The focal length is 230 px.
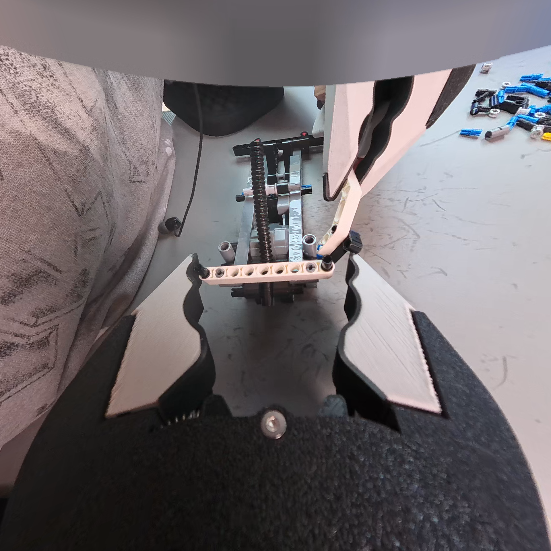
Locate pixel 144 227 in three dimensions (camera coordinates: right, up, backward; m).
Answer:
(-0.128, 0.047, -0.225)

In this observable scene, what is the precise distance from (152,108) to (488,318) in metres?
0.324

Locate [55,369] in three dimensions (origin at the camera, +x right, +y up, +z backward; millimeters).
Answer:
(-142, -60, -149)

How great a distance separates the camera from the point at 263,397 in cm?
15.0

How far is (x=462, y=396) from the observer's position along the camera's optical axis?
61 millimetres

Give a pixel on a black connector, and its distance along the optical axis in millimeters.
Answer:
(351, 240), 130 millimeters

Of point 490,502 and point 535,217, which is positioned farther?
point 535,217

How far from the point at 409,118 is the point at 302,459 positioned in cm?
16.9

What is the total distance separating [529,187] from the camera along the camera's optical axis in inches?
7.18

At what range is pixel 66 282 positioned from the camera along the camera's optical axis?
142 millimetres

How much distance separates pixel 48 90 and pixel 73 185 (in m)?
0.045

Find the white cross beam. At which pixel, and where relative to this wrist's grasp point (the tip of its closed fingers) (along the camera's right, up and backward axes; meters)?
[262,272], offset (-0.007, -0.013, 0.030)

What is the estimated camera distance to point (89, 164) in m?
0.144

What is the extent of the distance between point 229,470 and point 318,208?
19.6cm

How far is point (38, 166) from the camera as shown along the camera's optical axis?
0.115 meters

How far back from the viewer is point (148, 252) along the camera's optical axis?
0.716ft

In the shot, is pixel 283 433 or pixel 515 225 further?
pixel 515 225

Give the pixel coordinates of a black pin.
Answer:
(327, 258)

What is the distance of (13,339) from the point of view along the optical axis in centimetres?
12.3
